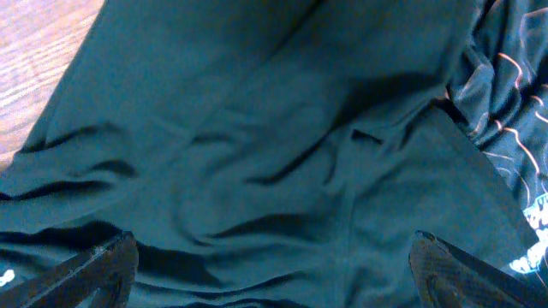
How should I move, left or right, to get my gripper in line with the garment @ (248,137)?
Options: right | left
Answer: left
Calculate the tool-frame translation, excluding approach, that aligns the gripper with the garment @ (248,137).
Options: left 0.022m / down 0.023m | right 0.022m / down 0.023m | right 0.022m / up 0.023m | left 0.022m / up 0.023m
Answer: left 0.022m / down 0.023m
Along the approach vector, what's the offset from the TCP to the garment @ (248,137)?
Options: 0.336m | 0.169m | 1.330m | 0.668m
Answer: 0.169m
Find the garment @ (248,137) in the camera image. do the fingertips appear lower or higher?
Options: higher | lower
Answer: lower
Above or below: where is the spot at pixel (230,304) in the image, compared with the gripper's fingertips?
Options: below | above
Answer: below
